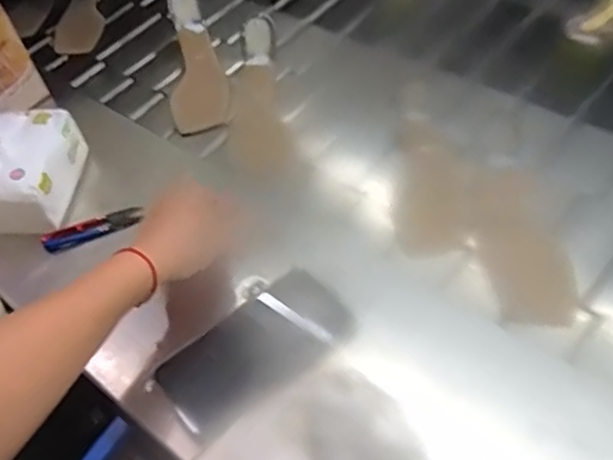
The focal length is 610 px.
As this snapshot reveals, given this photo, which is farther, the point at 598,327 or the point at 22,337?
the point at 598,327

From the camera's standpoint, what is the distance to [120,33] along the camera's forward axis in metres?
0.96

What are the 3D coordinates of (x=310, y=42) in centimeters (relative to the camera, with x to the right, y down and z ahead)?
(0.4, -26.0, 87.2)

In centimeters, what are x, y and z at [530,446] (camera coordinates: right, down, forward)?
(16.4, 16.0, 45.5)

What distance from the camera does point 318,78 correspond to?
0.81m

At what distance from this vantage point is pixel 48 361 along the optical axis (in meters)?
0.40

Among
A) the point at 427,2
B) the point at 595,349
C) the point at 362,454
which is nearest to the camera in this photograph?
the point at 362,454

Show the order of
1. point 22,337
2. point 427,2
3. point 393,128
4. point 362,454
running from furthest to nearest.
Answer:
point 427,2 > point 393,128 > point 362,454 > point 22,337

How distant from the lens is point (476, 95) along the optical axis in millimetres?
744

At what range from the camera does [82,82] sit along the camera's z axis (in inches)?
34.75

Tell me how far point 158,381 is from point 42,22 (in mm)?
788

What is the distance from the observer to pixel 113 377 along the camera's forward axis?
0.52 meters

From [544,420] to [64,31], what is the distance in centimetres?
88.7

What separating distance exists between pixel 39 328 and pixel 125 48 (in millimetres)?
644

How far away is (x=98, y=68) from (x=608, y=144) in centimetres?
68.5

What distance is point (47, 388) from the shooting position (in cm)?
40.1

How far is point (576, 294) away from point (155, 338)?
15.63 inches

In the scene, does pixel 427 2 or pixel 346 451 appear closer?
pixel 346 451

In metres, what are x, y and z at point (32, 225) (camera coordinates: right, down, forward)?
(-0.286, -0.004, 0.620)

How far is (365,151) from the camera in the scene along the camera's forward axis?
2.334 feet

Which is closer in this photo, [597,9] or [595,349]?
[595,349]

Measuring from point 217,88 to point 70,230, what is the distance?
0.996ft

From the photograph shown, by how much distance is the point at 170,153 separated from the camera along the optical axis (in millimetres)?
749
